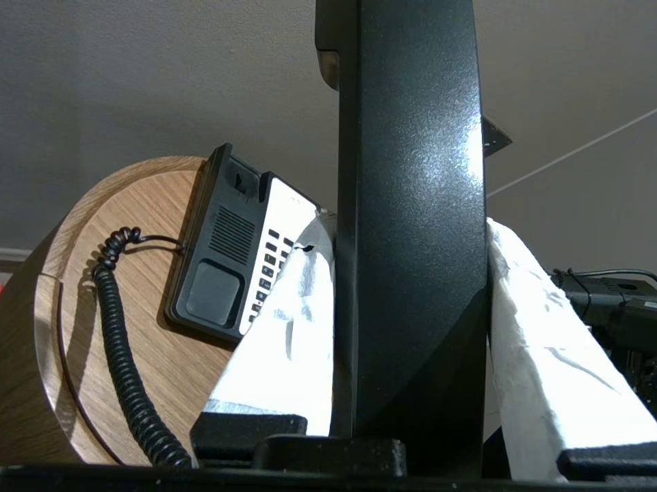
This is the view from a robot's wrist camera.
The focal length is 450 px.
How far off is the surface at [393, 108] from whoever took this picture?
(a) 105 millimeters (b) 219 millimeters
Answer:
a
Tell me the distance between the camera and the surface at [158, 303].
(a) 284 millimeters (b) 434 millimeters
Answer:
b
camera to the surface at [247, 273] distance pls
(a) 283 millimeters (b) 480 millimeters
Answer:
b
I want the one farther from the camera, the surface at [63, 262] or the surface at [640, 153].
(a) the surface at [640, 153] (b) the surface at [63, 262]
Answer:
a
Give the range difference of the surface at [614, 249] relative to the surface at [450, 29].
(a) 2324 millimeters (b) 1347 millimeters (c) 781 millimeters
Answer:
c
